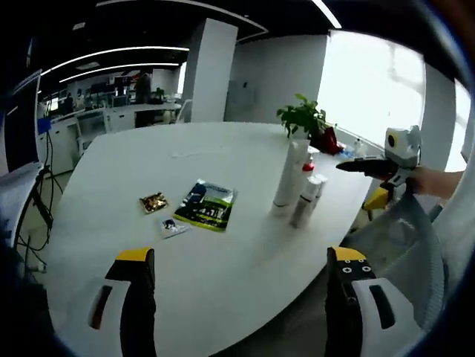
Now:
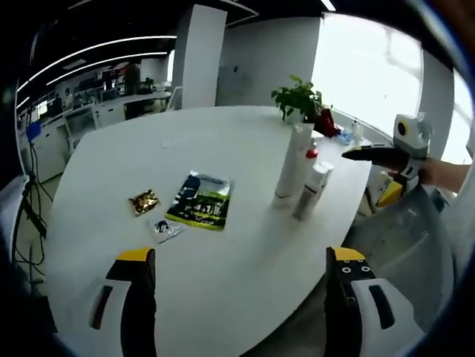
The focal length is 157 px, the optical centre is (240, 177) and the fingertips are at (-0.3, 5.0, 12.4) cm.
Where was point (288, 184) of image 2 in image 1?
[285, 194]
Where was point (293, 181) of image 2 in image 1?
[290, 191]
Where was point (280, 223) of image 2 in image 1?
[277, 230]
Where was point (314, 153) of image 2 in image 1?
[310, 167]
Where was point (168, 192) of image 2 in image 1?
[176, 196]
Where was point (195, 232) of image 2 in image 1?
[199, 232]
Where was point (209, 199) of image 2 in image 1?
[214, 204]
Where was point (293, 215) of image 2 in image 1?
[290, 223]
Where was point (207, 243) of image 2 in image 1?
[209, 243]
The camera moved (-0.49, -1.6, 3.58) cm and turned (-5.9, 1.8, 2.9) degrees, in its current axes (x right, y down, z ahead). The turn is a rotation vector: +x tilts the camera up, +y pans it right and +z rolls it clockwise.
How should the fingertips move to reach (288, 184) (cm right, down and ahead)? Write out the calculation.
Same point in image 1: (285, 194)
Lens distortion: small
Without the rotation = (285, 194) rotated by (5.9, -1.8, -2.9) degrees = (280, 176)
Parallax in x = 280 − 288 = -8 px, too small to triangulate
Estimated depth ≈ 30.0 cm
Right of the camera ≈ 9.4 cm
Down from the camera ≈ 1.2 cm
Offset = (right, down, depth) − fingertips = (9.4, 1.2, 30.0) − (-0.3, 5.0, 12.4) = (9.7, -3.8, 17.6) cm
Is that point where the fingertips would close? no
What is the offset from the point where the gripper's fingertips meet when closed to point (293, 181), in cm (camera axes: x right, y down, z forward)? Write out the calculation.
Same point in image 1: (290, 191)
Lens distortion: small
Without the rotation = (290, 191) rotated by (5.9, -1.8, -2.9) degrees = (285, 172)
Parallax in y = 172 − 181 = -9 px, too small to triangulate
Estimated depth ≈ 29.7 cm
Right of the camera ≈ 10.4 cm
Down from the camera ≈ 0.6 cm
Offset = (right, down, depth) − fingertips = (10.4, 0.6, 29.7) − (-0.3, 5.0, 12.4) = (10.7, -4.4, 17.3) cm
Is that point where the fingertips would close? no
